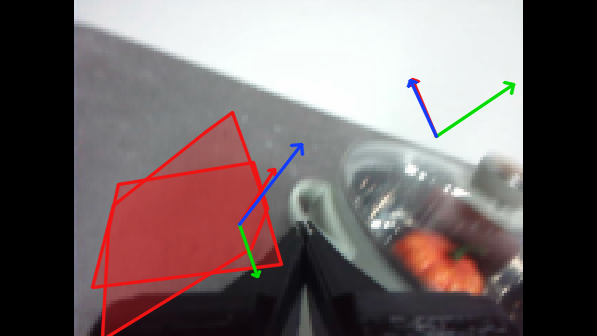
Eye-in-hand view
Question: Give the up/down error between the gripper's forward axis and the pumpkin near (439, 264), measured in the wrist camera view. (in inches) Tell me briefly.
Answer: Approximately 4.3 inches down.

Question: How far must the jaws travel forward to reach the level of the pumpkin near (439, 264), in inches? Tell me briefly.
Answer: 4.8 inches along the approach axis.

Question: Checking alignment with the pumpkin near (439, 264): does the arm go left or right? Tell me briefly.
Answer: From what I can see, right.

